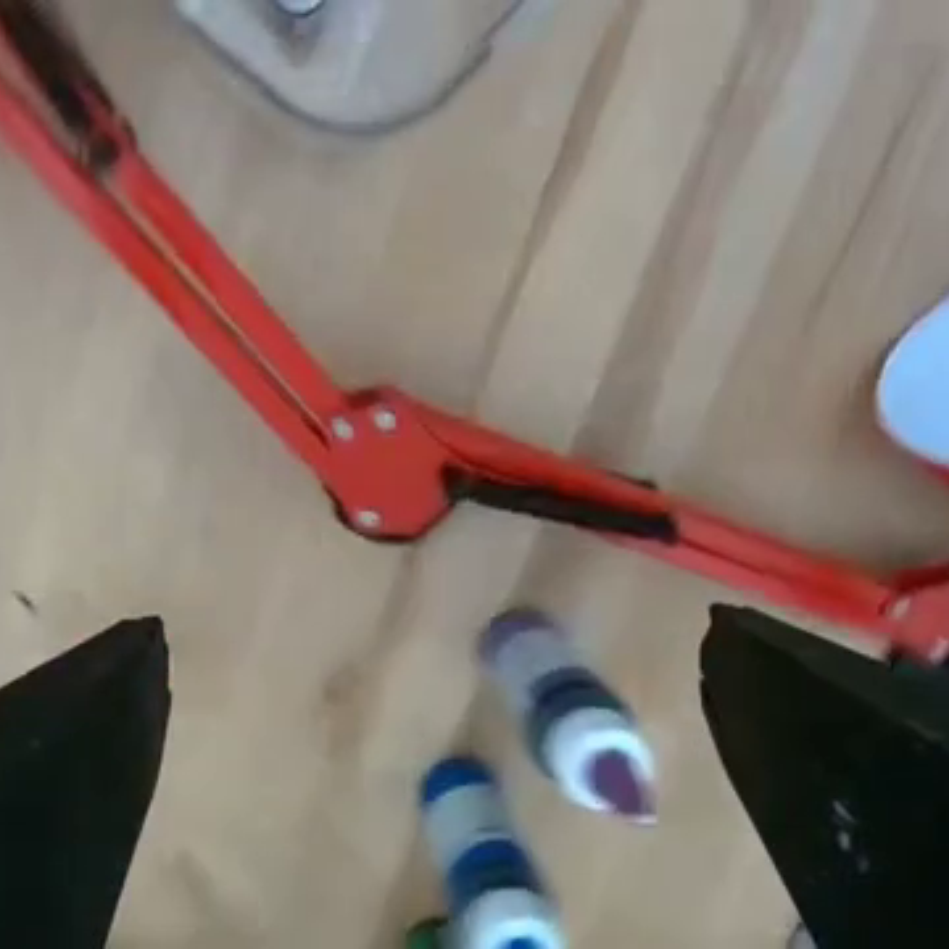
The span of the bottle at 591,749 from edge to edge is 31 mm.
